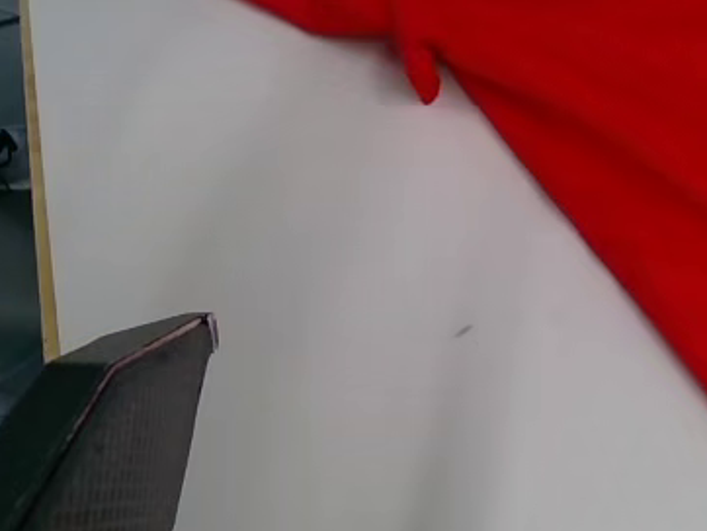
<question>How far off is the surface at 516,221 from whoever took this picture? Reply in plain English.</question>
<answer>Roughly 22.8 centimetres from the viewpoint.</answer>
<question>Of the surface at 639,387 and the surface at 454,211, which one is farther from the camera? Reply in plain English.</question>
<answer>The more distant is the surface at 454,211.</answer>
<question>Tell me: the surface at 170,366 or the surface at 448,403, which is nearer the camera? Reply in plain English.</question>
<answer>Pretty sure it's the surface at 170,366.</answer>
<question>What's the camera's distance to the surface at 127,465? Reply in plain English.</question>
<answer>7.7 centimetres or so.</answer>
